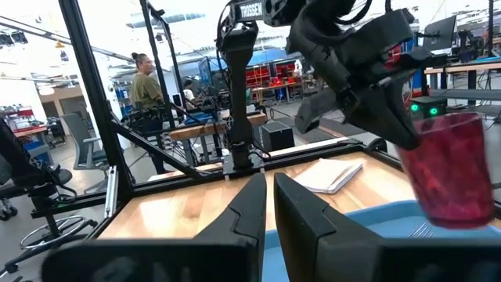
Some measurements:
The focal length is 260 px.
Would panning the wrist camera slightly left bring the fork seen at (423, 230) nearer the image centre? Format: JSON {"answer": "no"}
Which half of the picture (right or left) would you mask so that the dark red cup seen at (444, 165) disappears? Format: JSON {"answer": "right"}
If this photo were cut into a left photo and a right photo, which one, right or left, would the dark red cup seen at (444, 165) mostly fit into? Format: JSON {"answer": "right"}
